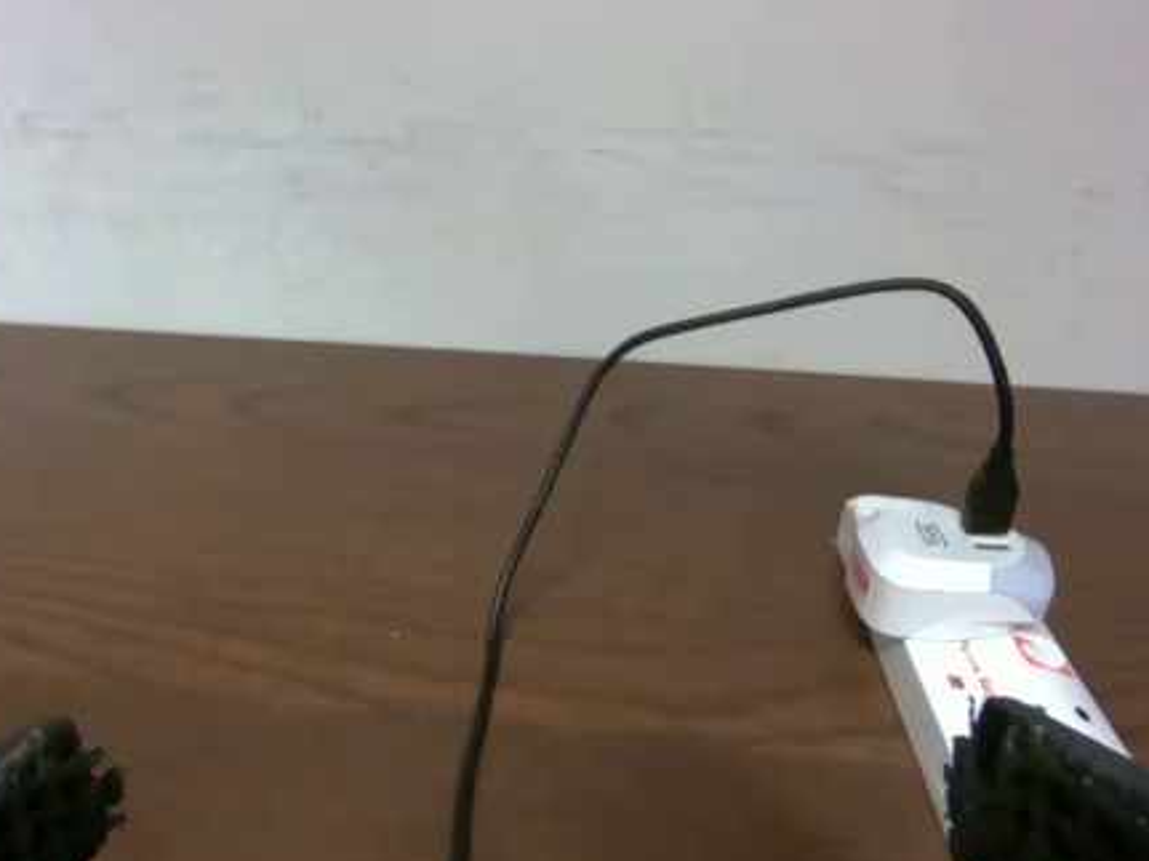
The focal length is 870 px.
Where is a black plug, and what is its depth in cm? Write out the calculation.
Location: (993, 489)
Endpoints: (990, 451), (990, 534)
Apparent span = 534 - 451 = 83 px
Actual span: about 3.1 cm
Depth = focal length * actual span / apparent span = 870 * 3.1 / 83 = 32.5 cm
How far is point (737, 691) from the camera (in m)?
0.334
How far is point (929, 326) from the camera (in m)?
0.585
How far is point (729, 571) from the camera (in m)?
0.399
